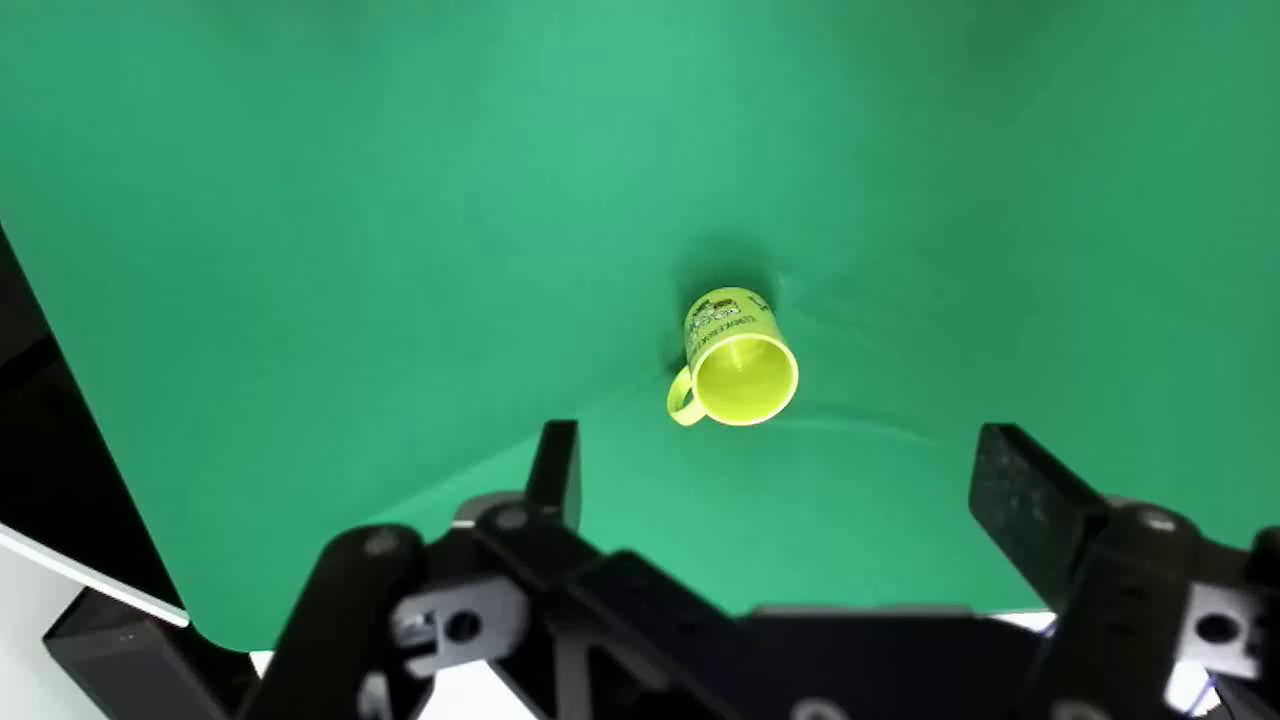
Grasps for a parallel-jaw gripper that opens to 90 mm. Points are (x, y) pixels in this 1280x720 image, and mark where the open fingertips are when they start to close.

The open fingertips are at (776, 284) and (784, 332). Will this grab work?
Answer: No

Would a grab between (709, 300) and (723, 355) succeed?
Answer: Yes

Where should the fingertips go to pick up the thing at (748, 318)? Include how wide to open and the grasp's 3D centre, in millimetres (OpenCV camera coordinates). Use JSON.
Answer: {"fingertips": [[681, 343], [790, 328]], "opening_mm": 90, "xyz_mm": [75, -23, 603]}

